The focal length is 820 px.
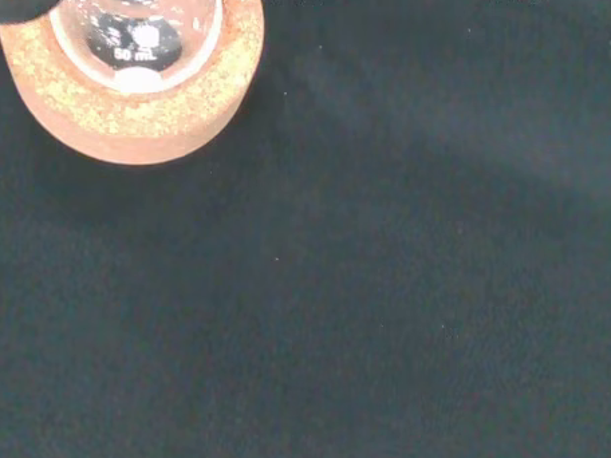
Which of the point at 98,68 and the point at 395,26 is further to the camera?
the point at 395,26

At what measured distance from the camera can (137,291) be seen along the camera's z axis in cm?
26.0

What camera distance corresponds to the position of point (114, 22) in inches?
9.08

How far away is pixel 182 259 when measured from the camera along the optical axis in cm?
26.5

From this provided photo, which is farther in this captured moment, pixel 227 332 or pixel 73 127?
pixel 227 332

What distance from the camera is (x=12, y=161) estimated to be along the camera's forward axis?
259mm

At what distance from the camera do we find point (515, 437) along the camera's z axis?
0.918ft

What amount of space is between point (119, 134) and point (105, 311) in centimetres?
5.7

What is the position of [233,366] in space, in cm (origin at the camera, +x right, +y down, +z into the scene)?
(-2.3, 4.4, 26.3)

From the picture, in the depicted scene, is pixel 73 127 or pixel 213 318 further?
pixel 213 318

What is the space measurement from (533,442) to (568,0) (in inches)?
6.54

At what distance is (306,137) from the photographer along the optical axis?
28.3cm

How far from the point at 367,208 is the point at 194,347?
0.248ft

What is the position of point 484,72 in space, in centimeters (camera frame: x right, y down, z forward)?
(6.6, -5.8, 30.3)

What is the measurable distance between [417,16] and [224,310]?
0.130 m

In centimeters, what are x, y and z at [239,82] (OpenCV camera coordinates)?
(-2.0, -4.5, 25.0)

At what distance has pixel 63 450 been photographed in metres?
0.247

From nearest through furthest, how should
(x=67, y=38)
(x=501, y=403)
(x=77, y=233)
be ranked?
(x=67, y=38) < (x=77, y=233) < (x=501, y=403)

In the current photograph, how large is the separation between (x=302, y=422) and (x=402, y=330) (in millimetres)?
46

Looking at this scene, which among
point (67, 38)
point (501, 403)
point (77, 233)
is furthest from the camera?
point (501, 403)

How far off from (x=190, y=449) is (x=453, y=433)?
0.087m

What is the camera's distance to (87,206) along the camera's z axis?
26.2cm

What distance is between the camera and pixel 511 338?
11.27 inches
